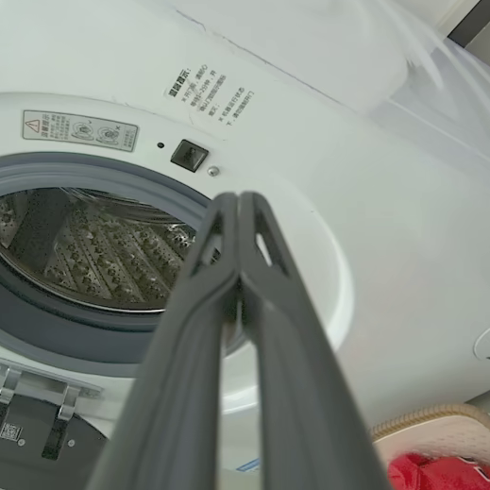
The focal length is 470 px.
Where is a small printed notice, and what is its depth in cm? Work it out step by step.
Location: (58, 126)
Endpoints: (22, 123), (136, 137)
Apparent size = sqrt((136 - 22)^2 + (137 - 123)^2) = 115 px
Real size: about 8.2 cm
Depth = focal length * real size / apparent size = 470 * 8.2 / 115 = 33.5 cm
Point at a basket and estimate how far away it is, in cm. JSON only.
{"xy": [451, 429], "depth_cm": 46.0}
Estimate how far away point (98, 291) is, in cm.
75.9
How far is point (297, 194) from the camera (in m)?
0.345
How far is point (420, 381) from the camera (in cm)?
52.5
